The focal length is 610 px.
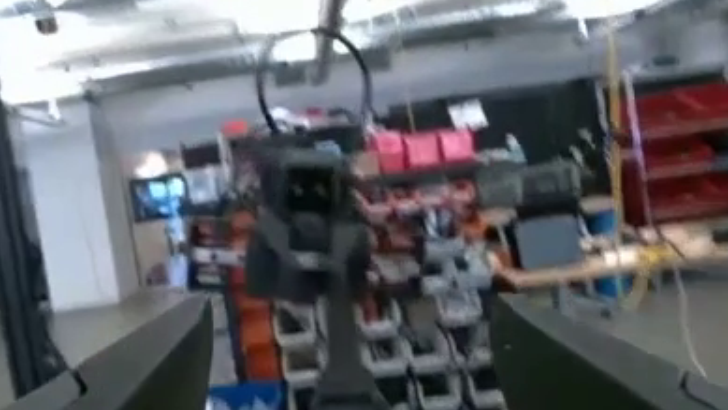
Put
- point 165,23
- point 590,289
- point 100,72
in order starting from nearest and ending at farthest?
point 590,289 → point 165,23 → point 100,72

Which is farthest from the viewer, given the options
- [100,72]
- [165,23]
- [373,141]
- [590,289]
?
[100,72]

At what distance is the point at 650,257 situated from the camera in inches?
91.81

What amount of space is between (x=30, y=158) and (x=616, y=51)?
4.904m

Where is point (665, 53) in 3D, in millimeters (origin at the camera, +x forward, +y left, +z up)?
(4974, -2286, 1163)

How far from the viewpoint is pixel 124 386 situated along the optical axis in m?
0.066

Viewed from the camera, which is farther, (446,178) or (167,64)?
(167,64)

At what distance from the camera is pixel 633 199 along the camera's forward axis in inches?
180.96

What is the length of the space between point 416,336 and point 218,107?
11.057ft

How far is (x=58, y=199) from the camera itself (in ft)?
16.385

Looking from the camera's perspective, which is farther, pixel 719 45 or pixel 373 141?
pixel 719 45

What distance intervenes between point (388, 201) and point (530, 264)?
0.599 m

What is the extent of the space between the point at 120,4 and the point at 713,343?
407.9 cm

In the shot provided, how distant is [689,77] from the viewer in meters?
4.953

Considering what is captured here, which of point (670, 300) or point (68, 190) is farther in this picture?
point (68, 190)

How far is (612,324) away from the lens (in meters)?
3.822

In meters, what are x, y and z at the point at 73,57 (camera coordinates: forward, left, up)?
(4.526, 2.277, 1.163)

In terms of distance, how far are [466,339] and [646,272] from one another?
2.247ft

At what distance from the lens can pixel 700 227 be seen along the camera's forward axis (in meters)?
2.571

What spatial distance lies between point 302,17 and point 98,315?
2936mm

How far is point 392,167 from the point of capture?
7.636 feet

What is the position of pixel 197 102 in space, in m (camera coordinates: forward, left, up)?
(5.074, 1.434, 0.881)

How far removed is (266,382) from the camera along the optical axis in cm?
254.0
